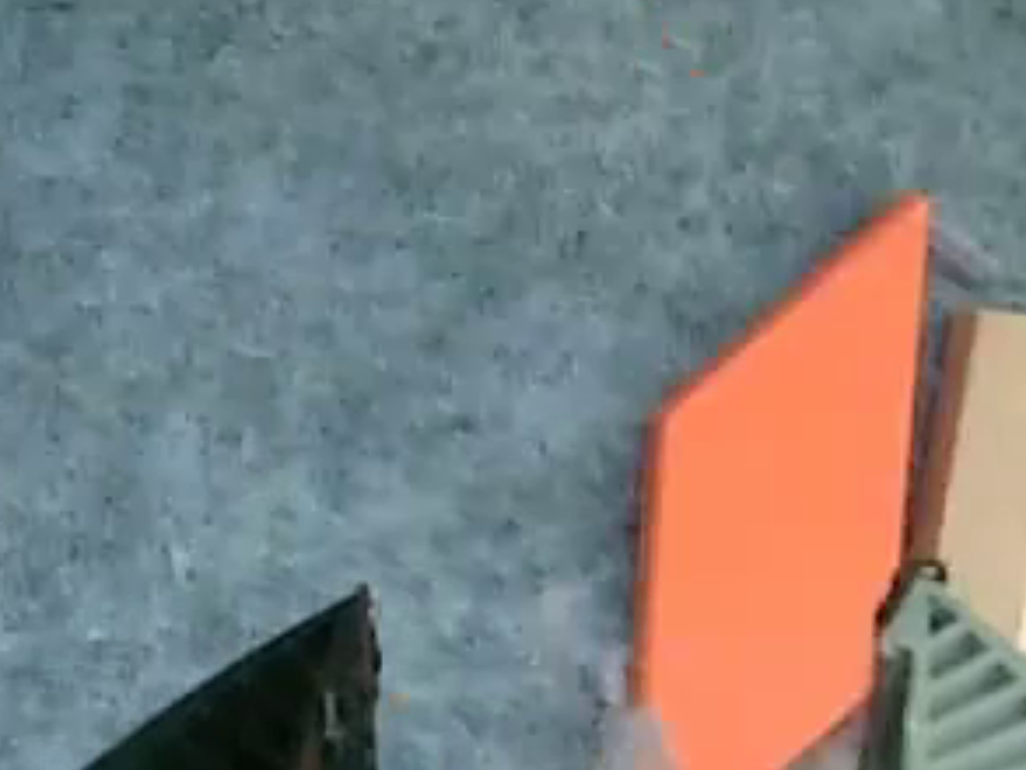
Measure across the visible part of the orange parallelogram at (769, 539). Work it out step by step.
Real size ≈ 2.5 cm
Opposite edges: (646, 528), (897, 551)
Size in the image = sqrt((897 - 646)^2 + (551 - 528)^2) = 252 px
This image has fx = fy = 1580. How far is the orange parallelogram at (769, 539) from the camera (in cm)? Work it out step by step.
Depth = focal length * real size / size in the image = 1580 * 2.5 / 252 = 15.7 cm
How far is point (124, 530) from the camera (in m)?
0.166
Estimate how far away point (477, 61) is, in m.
0.161
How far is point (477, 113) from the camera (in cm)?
16.2
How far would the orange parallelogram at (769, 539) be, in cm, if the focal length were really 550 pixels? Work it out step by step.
Depth = focal length * real size / size in the image = 550 * 2.5 / 252 = 5.5 cm
